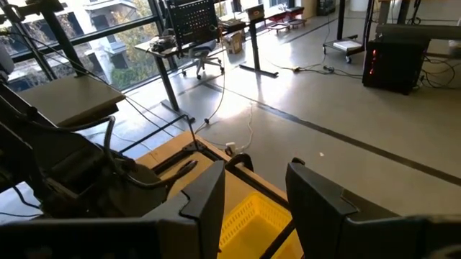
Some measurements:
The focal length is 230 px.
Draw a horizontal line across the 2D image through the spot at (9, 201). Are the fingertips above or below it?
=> In the 2D image, the fingertips are above the spot at (9, 201).
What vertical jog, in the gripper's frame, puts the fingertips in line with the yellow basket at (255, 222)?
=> Go 12.0 in down.
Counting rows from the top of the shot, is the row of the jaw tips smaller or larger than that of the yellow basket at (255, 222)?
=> The row number is smaller for the jaw tips.
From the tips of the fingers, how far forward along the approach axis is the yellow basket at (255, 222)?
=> Still 11.8 in.
